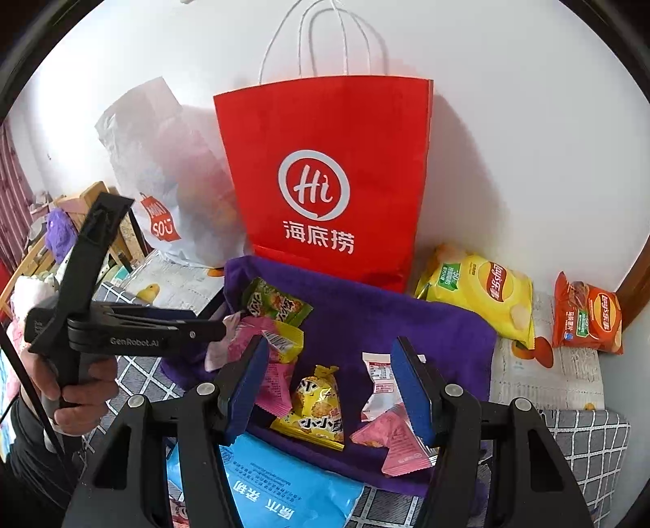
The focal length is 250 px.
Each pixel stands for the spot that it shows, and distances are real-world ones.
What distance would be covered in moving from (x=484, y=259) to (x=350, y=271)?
19.9cm

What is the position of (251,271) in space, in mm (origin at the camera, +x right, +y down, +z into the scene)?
(-112, -7, 347)

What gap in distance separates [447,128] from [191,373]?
41.8 centimetres

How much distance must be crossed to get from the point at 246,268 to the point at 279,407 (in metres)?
0.212

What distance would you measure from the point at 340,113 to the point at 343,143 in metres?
0.030

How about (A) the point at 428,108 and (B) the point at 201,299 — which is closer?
(A) the point at 428,108

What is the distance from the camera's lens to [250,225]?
13.11 inches

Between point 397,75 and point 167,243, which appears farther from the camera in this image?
point 167,243

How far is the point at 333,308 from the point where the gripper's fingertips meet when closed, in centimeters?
19.1

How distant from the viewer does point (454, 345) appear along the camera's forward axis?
0.826 feet

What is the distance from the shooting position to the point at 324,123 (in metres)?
0.195

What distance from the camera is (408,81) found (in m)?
0.140

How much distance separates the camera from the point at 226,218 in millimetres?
346

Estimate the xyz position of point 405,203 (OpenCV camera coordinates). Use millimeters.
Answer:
(71, -68, 220)

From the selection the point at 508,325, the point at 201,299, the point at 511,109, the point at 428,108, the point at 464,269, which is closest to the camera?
the point at 428,108

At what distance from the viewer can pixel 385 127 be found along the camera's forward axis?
0.580 feet

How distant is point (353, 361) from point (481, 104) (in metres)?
0.336

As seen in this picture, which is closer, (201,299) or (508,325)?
(508,325)

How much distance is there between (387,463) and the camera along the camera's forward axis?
0.518ft

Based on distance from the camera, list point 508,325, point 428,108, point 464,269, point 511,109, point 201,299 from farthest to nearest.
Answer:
1. point 201,299
2. point 464,269
3. point 508,325
4. point 511,109
5. point 428,108

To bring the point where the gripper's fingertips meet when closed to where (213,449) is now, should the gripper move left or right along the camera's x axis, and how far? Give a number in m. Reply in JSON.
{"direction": "left", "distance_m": 0.032}

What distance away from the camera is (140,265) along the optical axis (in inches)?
16.80

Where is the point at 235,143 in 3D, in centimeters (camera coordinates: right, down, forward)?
(-10.8, -15.1, 24.2)

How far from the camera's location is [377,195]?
0.228 meters

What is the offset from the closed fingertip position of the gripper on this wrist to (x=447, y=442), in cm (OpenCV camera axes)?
(3.1, 0.9, -7.7)

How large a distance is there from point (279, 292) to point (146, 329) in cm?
18.4

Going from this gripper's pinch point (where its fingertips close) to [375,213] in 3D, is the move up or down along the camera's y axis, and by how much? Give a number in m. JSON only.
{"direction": "up", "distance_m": 0.099}
